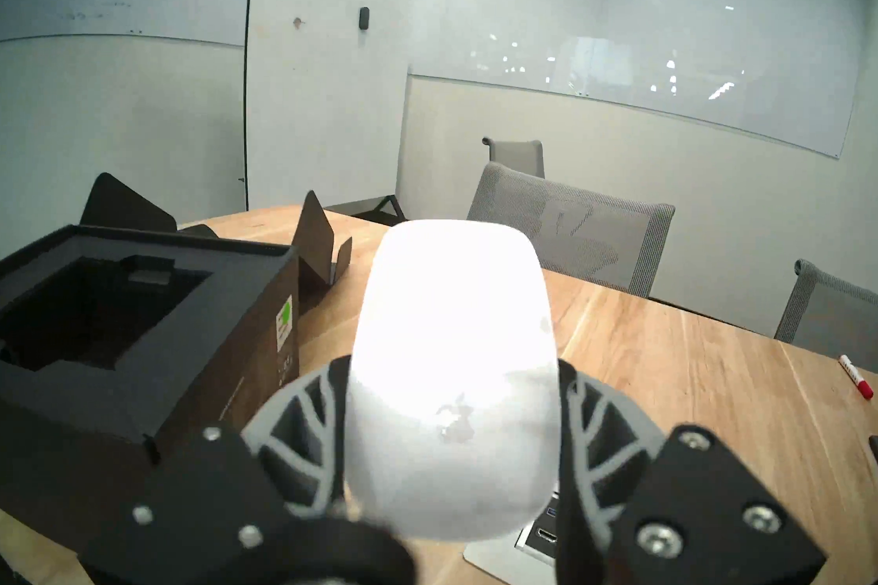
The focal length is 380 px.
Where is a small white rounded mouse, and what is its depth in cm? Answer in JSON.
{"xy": [452, 390], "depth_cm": 9.6}
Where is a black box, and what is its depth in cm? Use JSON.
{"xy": [104, 341], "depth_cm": 29.2}
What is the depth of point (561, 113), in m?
2.318
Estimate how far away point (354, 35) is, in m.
2.093
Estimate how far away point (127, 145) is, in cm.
149.1
